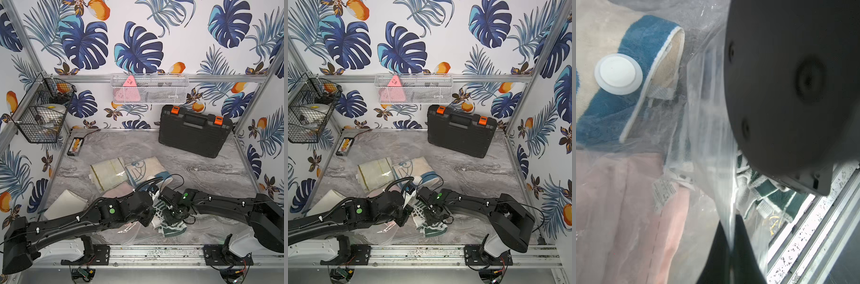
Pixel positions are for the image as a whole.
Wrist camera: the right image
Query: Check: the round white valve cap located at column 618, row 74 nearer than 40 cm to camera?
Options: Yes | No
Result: Yes
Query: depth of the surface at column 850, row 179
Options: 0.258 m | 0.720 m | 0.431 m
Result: 0.258 m
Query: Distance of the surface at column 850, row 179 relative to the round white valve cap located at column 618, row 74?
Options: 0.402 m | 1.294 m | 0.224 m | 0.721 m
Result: 0.402 m
